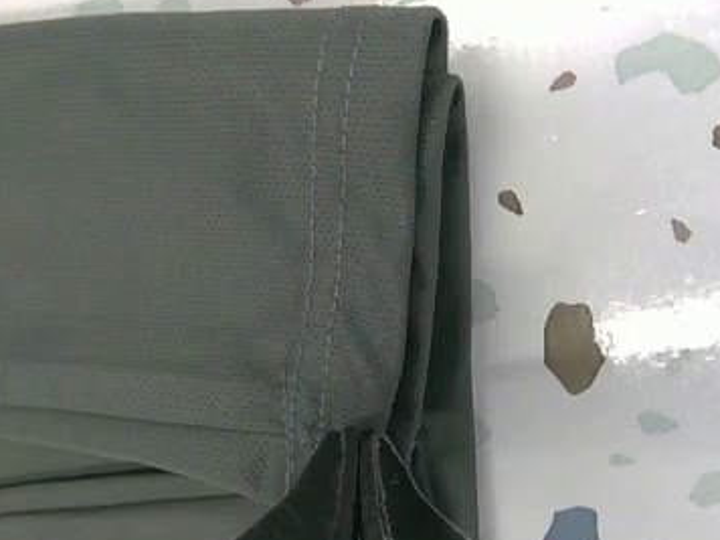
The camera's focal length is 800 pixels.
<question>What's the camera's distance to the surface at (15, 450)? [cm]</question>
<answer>It's about 19.5 centimetres away.</answer>
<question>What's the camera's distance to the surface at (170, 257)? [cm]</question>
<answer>It's about 17.1 centimetres away.</answer>
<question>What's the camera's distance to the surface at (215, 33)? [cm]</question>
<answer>It's about 16.0 centimetres away.</answer>
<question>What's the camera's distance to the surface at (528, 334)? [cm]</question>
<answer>It's about 17.3 centimetres away.</answer>
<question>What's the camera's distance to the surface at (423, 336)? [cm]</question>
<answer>It's about 16.2 centimetres away.</answer>
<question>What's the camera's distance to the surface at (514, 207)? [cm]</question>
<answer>It's about 16.8 centimetres away.</answer>
